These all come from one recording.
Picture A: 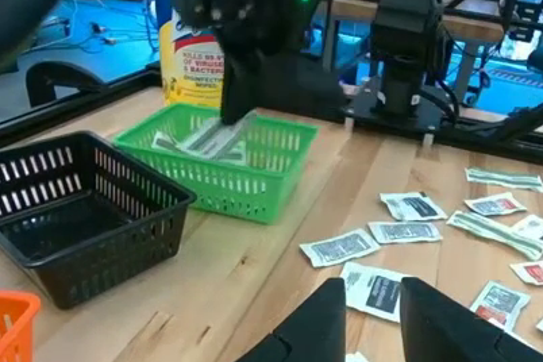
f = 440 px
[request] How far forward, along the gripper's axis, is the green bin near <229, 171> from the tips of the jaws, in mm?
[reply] Still 251 millimeters.
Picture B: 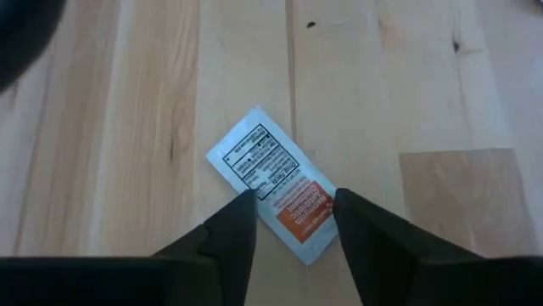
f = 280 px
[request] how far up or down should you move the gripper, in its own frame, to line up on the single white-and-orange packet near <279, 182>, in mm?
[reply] Nudge it 11 millimeters up.
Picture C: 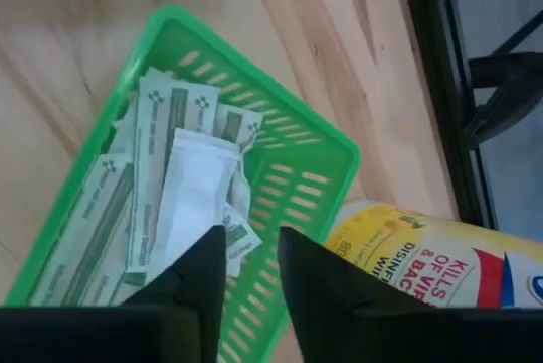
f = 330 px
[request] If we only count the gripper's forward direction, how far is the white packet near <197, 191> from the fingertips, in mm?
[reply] It's 41 millimeters.
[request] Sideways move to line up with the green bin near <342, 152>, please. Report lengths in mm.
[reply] Best guess: 45 millimeters to the right.
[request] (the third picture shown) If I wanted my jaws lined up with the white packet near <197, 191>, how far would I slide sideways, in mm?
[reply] Looks like 22 millimeters to the left.
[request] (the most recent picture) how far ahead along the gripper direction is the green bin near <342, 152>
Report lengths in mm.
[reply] 52 millimeters from the fingertips.
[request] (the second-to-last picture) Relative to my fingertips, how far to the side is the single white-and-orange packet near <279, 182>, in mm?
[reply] Just about 8 millimeters to the left.
